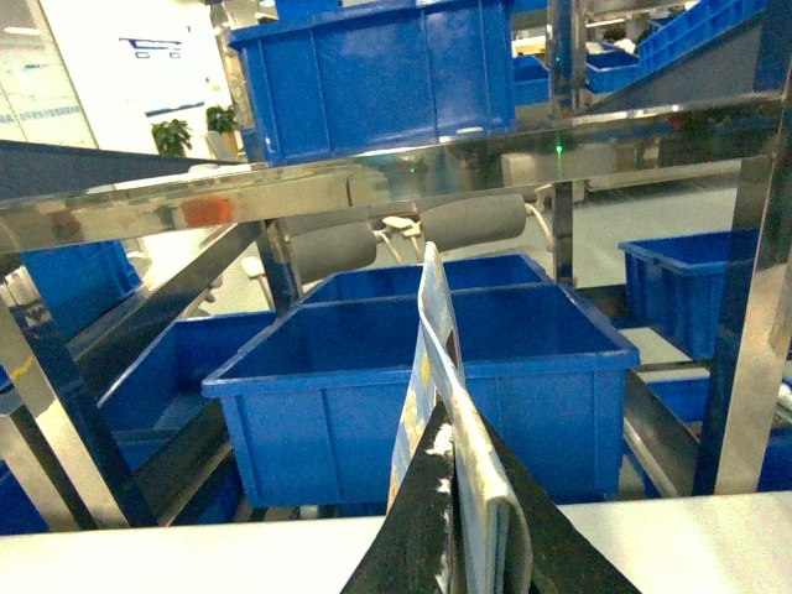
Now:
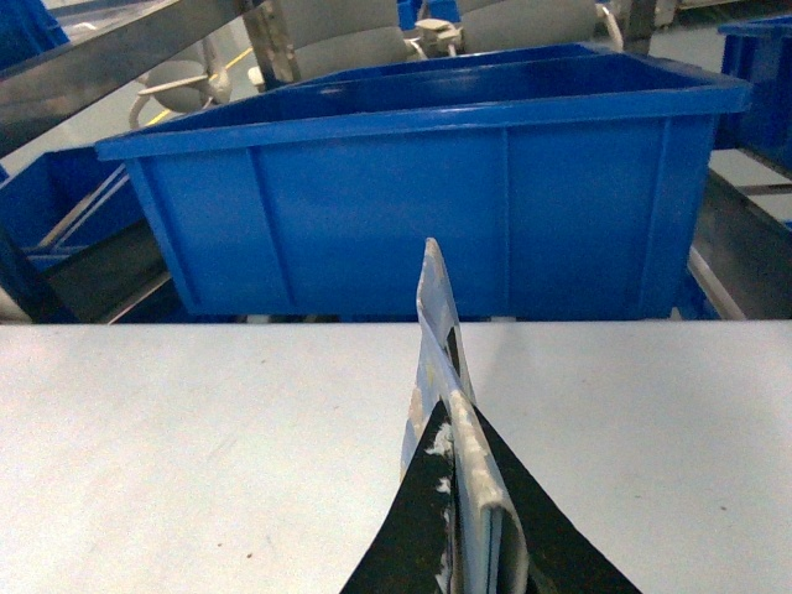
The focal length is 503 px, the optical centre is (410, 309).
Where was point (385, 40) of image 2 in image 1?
[357, 232]
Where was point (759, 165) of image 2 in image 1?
[666, 342]
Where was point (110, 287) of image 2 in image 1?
[171, 483]
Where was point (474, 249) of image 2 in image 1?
hidden
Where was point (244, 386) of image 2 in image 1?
[330, 570]
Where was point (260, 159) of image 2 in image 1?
[326, 394]
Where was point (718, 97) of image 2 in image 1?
[624, 359]
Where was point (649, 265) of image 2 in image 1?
[598, 456]
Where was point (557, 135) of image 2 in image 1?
[529, 379]
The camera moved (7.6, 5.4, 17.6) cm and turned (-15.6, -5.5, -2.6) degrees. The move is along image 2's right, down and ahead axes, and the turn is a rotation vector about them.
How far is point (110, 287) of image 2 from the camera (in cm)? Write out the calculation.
Same point in image 1: (171, 483)
Lens distortion: small
Corrected for the turn = (171, 483) rotated by (15.6, 5.5, 2.6) degrees = (234, 327)
Disparity in x = 234 - 110 = 124 px
Pixels from centre = 234 - 410 = -176 px
Depth = (focal length · move right - pixels from centre · move ahead) / disparity = (503 · 7.6 - (-176) · 17.6) / 124 = (3822.8 - (-3097.6)) / 124 = 6920.4 / 124 = 55.8 cm
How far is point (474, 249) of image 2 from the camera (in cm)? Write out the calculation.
Same point in image 1: hidden, so can't triangulate
Estimated depth ≈ 38.3 cm
